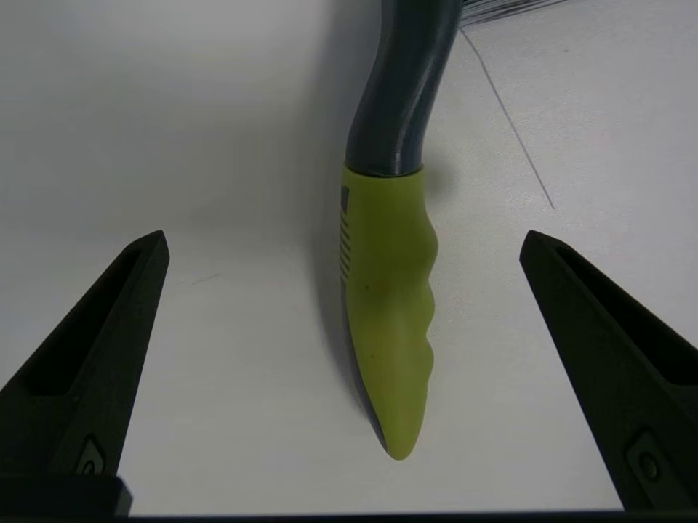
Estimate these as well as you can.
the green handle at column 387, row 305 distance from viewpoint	13.7 cm
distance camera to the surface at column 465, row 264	16.8 cm
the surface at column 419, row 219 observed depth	12.9 cm
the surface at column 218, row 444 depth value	19.3 cm
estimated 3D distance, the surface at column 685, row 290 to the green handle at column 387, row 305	11.8 cm
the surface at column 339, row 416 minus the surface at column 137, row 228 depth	3.7 cm
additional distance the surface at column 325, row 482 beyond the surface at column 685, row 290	2.8 cm
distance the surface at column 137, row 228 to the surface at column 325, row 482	13.6 cm
